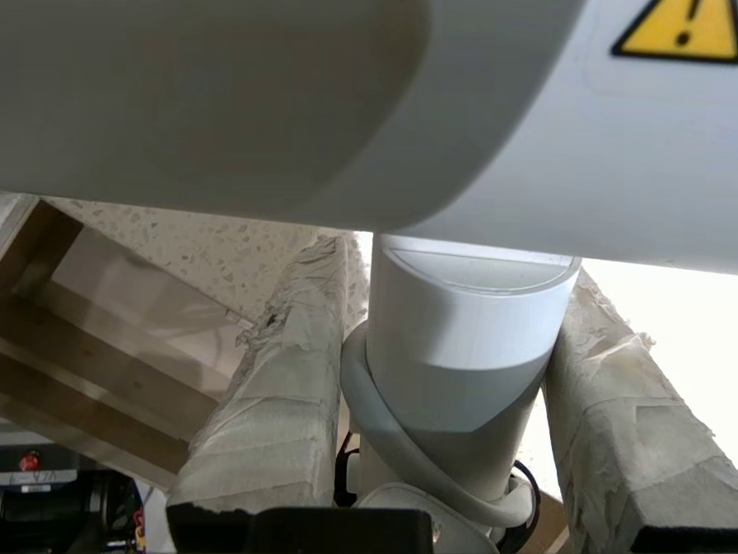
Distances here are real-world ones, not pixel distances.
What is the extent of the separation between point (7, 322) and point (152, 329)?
17.3 centimetres

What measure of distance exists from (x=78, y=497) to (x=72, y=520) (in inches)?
1.53

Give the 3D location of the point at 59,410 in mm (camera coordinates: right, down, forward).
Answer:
(-373, 161, 659)

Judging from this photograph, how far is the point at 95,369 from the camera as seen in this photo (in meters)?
0.74

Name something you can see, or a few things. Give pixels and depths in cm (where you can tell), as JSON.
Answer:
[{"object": "white hair dryer", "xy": [603, 153]}, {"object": "drawer", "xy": [69, 316], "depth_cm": 76.6}]

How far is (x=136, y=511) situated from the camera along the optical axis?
2.800ft

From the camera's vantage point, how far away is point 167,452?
691 millimetres

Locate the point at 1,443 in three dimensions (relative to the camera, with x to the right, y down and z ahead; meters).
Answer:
(-0.531, 0.241, 0.792)

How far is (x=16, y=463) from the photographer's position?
802 mm

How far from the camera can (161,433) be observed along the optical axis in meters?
0.71

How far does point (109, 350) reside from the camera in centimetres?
78.1

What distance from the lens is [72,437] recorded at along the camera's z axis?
2.111 ft

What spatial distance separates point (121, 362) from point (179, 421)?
123 mm

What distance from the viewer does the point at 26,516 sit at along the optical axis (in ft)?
2.69

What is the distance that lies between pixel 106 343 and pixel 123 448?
190 mm
